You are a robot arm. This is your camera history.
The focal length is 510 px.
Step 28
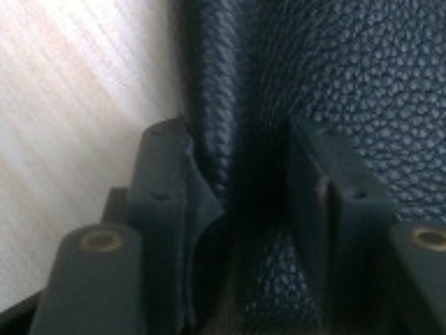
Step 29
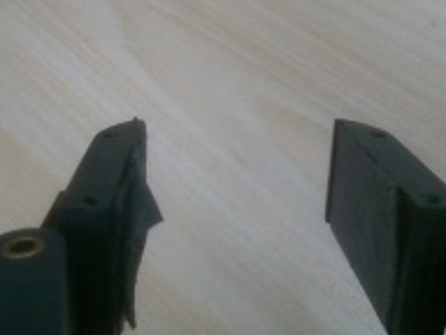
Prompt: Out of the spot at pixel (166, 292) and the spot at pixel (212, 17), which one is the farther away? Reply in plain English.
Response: As for the spot at pixel (166, 292) and the spot at pixel (212, 17), the farther away is the spot at pixel (212, 17).

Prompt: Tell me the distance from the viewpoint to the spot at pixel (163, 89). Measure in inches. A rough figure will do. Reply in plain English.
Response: The distance between the lens and the spot at pixel (163, 89) is 7 in.

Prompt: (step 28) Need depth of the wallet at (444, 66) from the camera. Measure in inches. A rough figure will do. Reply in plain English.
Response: Relative to the camera, the wallet at (444, 66) sits at a depth of 4 in.

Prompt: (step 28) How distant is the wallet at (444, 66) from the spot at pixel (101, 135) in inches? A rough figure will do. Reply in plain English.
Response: The vector from the spot at pixel (101, 135) to the wallet at (444, 66) has a length of 3 in.

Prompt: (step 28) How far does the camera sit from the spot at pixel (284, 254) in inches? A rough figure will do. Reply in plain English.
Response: From the look of it, the spot at pixel (284, 254) is 4 in from the camera.

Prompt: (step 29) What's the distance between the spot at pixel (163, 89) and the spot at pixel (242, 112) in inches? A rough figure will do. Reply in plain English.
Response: The estimated distance from the spot at pixel (242, 112) to the spot at pixel (163, 89) is 1 in.

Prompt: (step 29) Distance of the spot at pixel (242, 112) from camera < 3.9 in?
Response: nope

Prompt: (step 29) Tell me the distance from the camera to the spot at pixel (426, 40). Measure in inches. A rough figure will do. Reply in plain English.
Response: The spot at pixel (426, 40) appears at a camera distance of 7 in.

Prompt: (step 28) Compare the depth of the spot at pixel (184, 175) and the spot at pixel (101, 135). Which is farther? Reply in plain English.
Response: Comparing how far the spot at pixel (184, 175) and the spot at pixel (101, 135) are from the camera, the farther is the spot at pixel (101, 135).

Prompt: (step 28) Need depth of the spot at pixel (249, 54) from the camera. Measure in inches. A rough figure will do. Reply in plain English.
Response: The depth of the spot at pixel (249, 54) is 3 in.

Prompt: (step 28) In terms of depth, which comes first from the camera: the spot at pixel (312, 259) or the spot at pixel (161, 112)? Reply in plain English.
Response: Between the spot at pixel (312, 259) and the spot at pixel (161, 112), the one that comes first in depth is the spot at pixel (312, 259).

